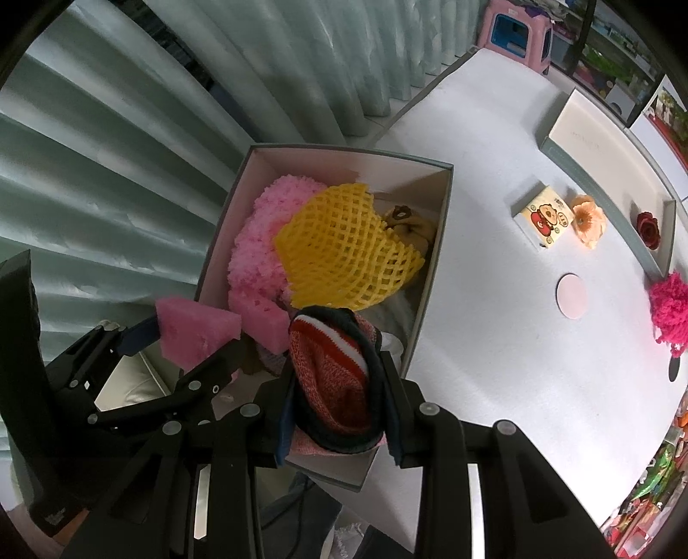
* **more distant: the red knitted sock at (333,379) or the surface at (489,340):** The surface at (489,340).
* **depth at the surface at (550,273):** 0.234 metres.
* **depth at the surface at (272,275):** 0.240 metres.
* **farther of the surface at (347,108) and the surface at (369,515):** The surface at (347,108).
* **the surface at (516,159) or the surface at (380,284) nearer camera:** The surface at (380,284).
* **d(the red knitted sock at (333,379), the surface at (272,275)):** 0.165 metres.
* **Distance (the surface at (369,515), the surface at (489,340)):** 0.265 metres.
